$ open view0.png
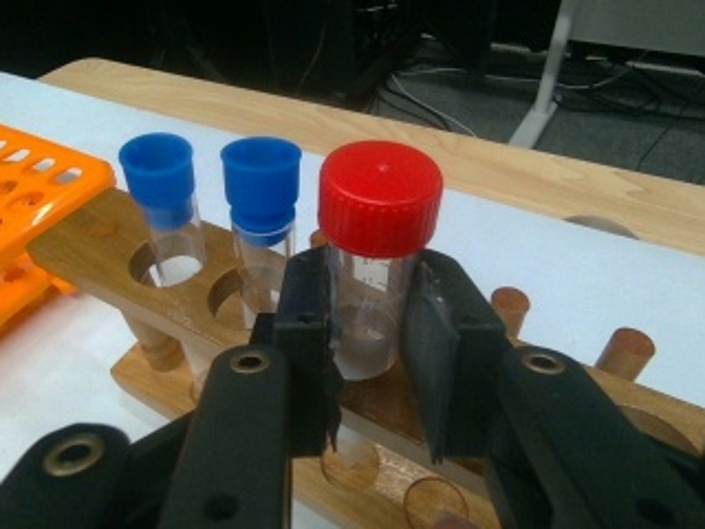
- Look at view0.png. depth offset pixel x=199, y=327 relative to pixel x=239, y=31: -1.272 m
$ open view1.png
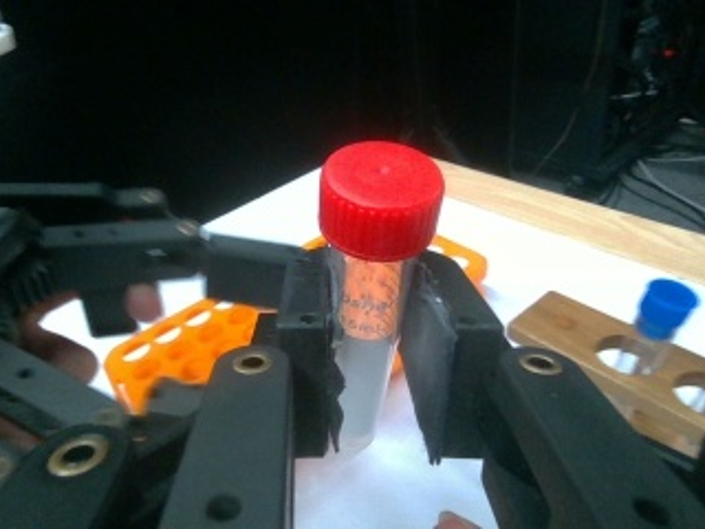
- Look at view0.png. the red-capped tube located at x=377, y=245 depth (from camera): 0.072 m
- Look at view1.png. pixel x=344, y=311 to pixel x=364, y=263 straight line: 0.015 m
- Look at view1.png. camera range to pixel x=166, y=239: 0.145 m
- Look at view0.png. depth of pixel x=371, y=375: 0.089 m
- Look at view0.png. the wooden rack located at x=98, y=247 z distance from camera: 0.137 m
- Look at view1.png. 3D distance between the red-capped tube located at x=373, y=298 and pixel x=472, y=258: 0.263 m
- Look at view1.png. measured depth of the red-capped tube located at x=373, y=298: 0.081 m
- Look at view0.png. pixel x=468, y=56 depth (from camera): 1.561 m
